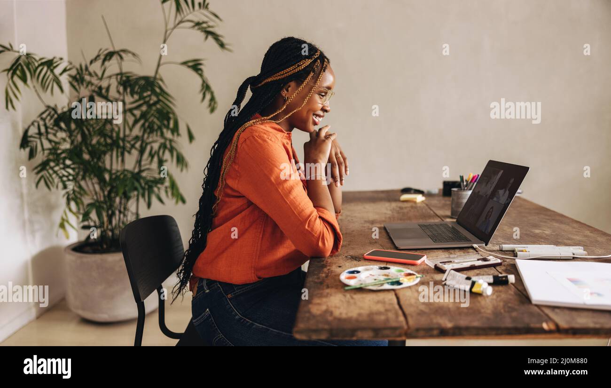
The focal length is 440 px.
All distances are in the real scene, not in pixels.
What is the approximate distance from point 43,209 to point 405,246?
2.45 metres

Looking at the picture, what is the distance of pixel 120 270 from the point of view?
2562mm

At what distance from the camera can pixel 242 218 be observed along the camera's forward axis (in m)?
1.20

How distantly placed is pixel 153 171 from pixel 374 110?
1590mm

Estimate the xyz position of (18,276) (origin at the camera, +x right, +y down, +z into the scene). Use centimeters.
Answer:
(-165, 47, 251)

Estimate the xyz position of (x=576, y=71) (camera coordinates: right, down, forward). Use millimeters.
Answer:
(1796, -810, 2910)

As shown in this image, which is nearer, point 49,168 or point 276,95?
point 276,95

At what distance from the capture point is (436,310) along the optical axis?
0.82 m

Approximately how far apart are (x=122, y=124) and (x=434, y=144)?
2105 millimetres

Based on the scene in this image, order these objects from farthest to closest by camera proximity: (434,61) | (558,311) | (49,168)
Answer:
1. (434,61)
2. (49,168)
3. (558,311)

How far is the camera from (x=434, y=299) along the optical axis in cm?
88

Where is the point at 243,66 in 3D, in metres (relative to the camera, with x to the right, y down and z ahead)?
(-0.42, -0.88, 3.02)

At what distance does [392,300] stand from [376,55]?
241 centimetres

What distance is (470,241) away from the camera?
1.28 meters

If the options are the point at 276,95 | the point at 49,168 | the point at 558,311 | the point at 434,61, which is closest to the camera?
the point at 558,311

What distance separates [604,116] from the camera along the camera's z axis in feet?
9.64

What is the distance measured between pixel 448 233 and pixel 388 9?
203 centimetres

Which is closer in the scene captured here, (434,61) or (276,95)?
(276,95)

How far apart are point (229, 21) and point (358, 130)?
3.75 ft

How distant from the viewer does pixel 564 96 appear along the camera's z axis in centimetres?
294

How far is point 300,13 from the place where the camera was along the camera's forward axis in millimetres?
2957

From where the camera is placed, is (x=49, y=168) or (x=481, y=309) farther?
(x=49, y=168)

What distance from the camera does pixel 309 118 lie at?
52.2 inches
